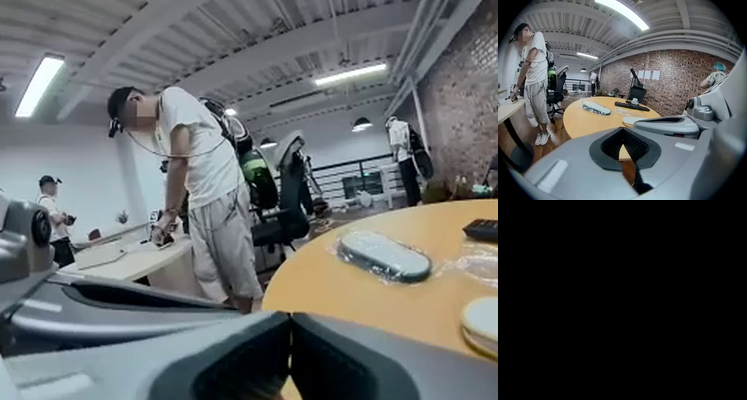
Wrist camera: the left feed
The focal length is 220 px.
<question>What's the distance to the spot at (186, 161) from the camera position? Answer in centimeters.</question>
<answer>approximately 111.3 cm</answer>
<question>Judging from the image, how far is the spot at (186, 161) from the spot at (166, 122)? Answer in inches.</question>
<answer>approximately 9.6 in</answer>
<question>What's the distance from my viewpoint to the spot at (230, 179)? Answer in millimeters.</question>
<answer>approximately 1177 mm</answer>
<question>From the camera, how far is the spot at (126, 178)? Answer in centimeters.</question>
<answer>approximately 424.0 cm</answer>
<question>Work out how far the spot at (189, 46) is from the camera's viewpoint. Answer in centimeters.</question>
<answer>approximately 283.4 cm</answer>
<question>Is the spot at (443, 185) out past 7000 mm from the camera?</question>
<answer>no</answer>
